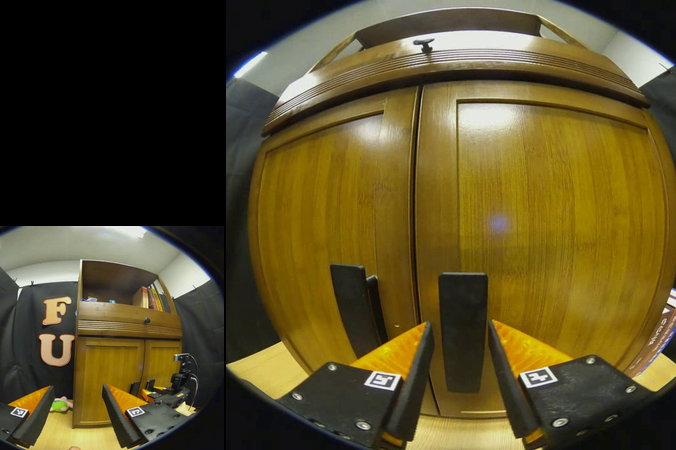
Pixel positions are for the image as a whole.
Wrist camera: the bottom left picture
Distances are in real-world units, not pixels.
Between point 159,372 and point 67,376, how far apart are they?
0.731m

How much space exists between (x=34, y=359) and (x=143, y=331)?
0.907 meters

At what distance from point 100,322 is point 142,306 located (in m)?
0.434

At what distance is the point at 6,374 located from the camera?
421mm

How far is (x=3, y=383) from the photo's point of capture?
365 mm

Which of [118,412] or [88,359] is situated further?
[88,359]

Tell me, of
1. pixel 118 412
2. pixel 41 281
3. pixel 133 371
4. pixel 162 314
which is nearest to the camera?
pixel 118 412

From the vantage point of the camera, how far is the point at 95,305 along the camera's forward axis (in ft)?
1.263

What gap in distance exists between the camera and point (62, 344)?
2.557 ft

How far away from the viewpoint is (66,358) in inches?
30.31

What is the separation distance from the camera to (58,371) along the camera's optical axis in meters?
0.753

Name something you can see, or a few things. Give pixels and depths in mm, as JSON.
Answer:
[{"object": "shoe cabinet", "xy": [126, 351], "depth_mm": 402}, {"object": "door handles", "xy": [135, 388], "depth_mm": 381}]

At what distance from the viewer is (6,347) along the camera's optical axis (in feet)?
1.573

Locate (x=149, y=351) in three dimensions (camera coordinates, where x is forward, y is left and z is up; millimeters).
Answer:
(434, -173, -63)

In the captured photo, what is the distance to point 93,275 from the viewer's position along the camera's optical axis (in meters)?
0.665

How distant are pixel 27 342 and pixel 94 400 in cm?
80.9

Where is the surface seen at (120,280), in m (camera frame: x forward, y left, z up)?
(0.747, -0.116, 0.544)

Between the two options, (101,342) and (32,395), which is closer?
(32,395)
